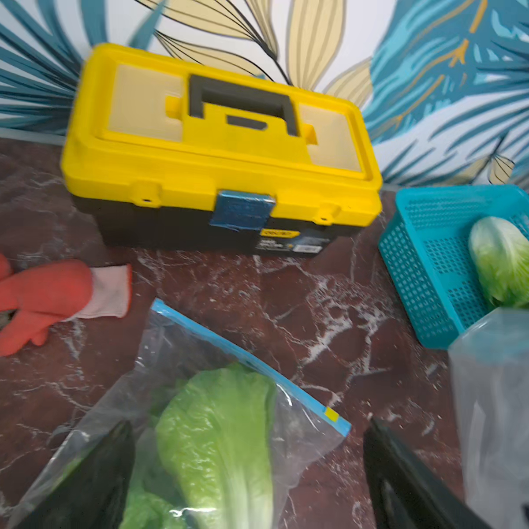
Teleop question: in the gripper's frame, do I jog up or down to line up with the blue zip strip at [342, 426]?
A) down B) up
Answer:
A
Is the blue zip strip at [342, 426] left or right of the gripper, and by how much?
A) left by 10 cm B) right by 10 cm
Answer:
B
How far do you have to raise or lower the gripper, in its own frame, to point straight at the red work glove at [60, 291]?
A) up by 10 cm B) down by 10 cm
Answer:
B
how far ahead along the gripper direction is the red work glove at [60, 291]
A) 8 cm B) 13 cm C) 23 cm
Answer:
C
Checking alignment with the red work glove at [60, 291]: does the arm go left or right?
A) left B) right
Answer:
A
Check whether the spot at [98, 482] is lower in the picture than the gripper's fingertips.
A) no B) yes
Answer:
B
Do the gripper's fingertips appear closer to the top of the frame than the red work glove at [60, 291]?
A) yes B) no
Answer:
B
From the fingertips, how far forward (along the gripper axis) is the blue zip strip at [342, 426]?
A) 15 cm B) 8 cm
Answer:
A
